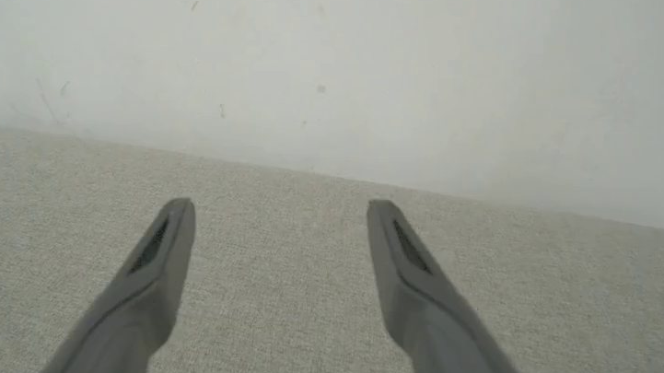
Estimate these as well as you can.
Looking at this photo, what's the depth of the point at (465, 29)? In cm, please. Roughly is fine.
The point at (465, 29) sits about 47 cm away.
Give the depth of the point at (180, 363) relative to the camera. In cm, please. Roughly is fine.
25 cm from the camera.
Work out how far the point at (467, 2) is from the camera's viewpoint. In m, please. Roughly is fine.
That's 0.45 m.
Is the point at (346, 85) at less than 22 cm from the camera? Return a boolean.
False
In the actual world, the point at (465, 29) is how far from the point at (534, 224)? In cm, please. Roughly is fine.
20 cm
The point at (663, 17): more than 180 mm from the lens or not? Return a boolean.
True
